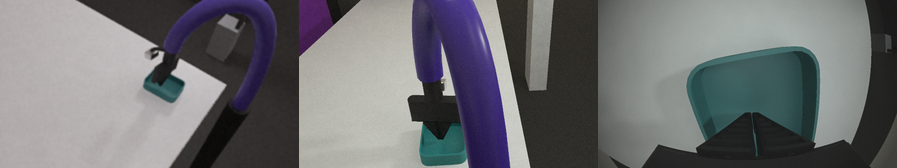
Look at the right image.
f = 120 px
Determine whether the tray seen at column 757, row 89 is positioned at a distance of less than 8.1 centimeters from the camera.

No

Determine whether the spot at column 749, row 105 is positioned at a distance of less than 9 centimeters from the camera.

No

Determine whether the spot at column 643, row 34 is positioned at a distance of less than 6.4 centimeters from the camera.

No

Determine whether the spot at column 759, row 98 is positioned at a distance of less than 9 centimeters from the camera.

No

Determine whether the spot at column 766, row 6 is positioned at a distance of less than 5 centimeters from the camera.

No

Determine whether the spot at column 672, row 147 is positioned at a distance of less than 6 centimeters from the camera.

No

